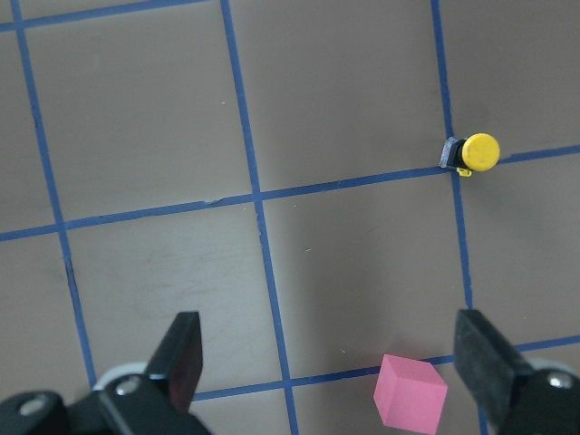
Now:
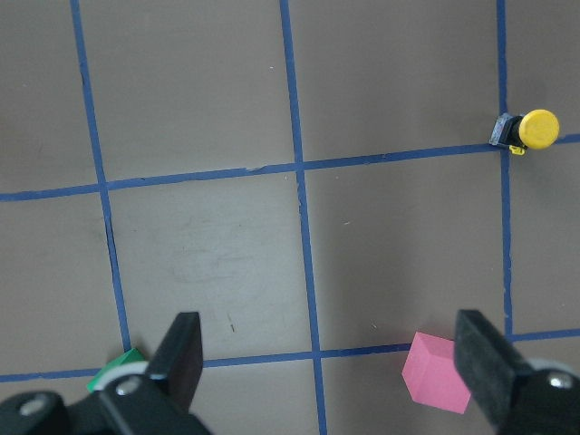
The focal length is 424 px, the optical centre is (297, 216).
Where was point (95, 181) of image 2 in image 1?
[53, 222]
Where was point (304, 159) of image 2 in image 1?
[262, 190]
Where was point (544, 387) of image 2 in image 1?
on the gripper
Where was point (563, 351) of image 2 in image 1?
hidden
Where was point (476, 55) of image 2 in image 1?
[421, 82]
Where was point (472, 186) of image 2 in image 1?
[427, 207]
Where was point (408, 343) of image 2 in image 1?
[377, 365]
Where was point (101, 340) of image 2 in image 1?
[66, 383]
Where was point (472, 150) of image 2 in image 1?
[424, 173]
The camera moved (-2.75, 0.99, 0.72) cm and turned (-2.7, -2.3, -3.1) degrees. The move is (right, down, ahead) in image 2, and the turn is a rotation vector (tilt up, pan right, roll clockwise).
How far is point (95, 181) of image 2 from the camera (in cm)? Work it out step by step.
In image 1: (53, 222)
Lens distortion: small
With the camera's turn undone = (53, 222) rotated by (2.7, 2.3, 3.1) degrees = (75, 190)
Shift in x = 75 - 95 = -20 px
Pixels from centre = 75 - 297 = -222 px
Depth = (focal length * move right - pixels from centre * move ahead) / shift = (424 * (-2.75) - (-222) * 0.72) / (-20) = (-1166 - (-159.84)) / (-20) = -1006.16 / (-20) = 50.3 cm
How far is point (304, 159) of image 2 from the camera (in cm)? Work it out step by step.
In image 1: (262, 190)
Lens distortion: small
With the camera's turn undone = (262, 190) rotated by (2.7, 2.3, 3.1) degrees = (281, 169)
Shift in x = 281 - 304 = -23 px
Pixels from centre = 281 - 297 = -16 px
Depth = (focal length * move right - pixels from centre * move ahead) / shift = (424 * (-2.75) - (-16) * 0.72) / (-23) = (-1166 - (-11.52)) / (-23) = -1154.48 / (-23) = 50.2 cm
